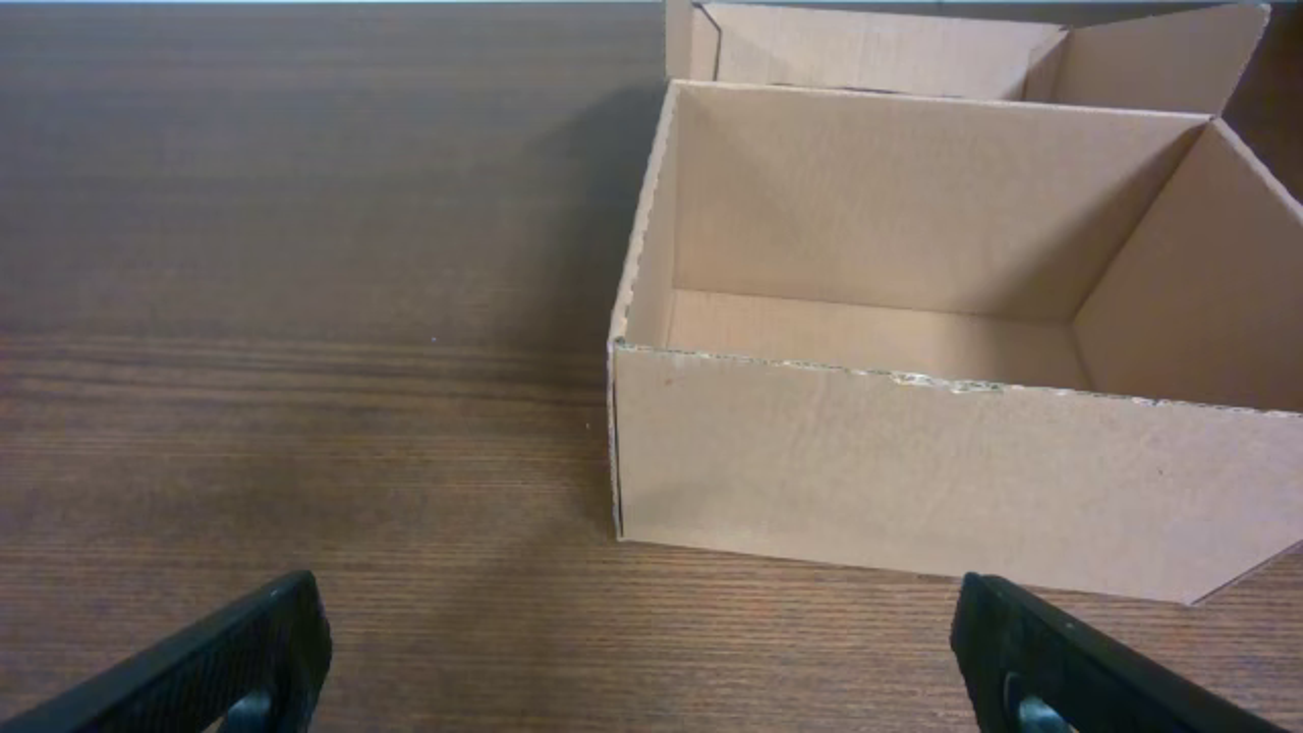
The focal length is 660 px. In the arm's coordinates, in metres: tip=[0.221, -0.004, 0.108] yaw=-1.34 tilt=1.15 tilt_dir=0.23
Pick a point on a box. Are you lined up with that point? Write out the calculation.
Box: at (957, 345)
Where the gripper would land if it went straight down: below the picture
Offset right in the picture ~ 0.138 m
Offset up in the picture ~ 0.165 m
Picture right, in the arm's axes = (cos(yaw), sin(yaw)) = (cos(-1.34), sin(-1.34)) = (0.229, -0.973)
Picture up, in the arm's axes = (-sin(yaw), cos(yaw)) = (0.973, 0.229)
Move = offset right * picture right + offset up * picture up = 0.138 * (0.229, -0.973) + 0.165 * (0.973, 0.229) = (0.192, -0.096) m
Goal = tip + move = (0.221, -0.004) + (0.192, -0.096) = (0.413, -0.100) m
Distance to move = sqrt(0.192**2 + (-0.096)**2) = 0.215 m
Lined up (within 0.02 m)? 0.215 >= 0.02, so no
